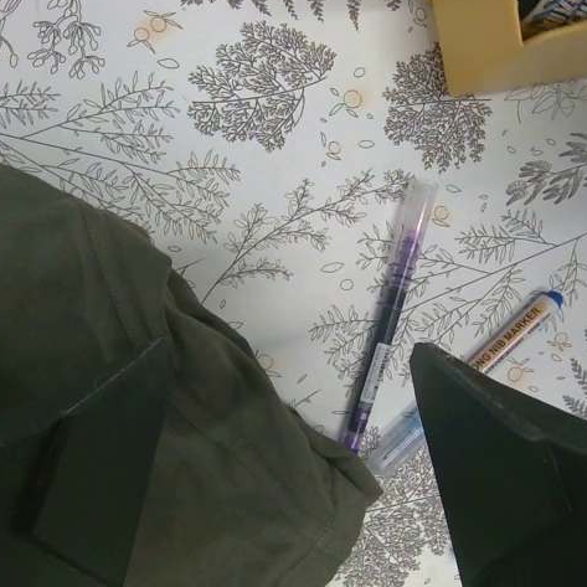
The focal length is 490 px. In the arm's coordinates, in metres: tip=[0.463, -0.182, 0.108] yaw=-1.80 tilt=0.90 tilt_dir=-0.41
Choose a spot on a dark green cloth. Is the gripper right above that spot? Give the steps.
Dark green cloth: at (34, 288)
Where the gripper would land: (254, 331)
Offset right in the image: about -0.089 m
Offset up in the image: about 0.019 m
Image right, in the arm's axes = (cos(yaw), sin(yaw)) = (cos(-1.80), sin(-1.80)) = (-0.227, -0.974)
Image up, in the arm's axes = (-sin(yaw), cos(yaw)) = (0.974, -0.227)
Move = offset right * image right + offset up * image up = -0.089 * (-0.227, -0.974) + 0.019 * (0.974, -0.227) = (0.039, 0.082) m
Goal = tip + move = (0.463, -0.182) + (0.039, 0.082) = (0.502, -0.100) m
Length of the move = sqrt(0.039^2 + 0.082^2) = 0.091 m
Lined up (within 0.02 m)? 0.091 >= 0.02, so no
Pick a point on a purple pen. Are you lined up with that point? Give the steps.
Purple pen: at (420, 199)
Where the gripper would land: (254, 331)
Offset right in the image: about 0.078 m
Offset up in the image: about 0.064 m
Image right, in the arm's axes = (cos(yaw), sin(yaw)) = (cos(-1.80), sin(-1.80)) = (-0.227, -0.974)
Image up, in the arm's axes = (-sin(yaw), cos(yaw)) = (0.974, -0.227)
Move = offset right * image right + offset up * image up = 0.078 * (-0.227, -0.974) + 0.064 * (0.974, -0.227) = (0.045, -0.090) m
Goal = tip + move = (0.463, -0.182) + (0.045, -0.090) = (0.508, -0.272) m
Length of the move = sqrt(0.045^2 + (-0.090)^2) = 0.101 m
Lined up (within 0.02 m)? 0.101 >= 0.02, so no
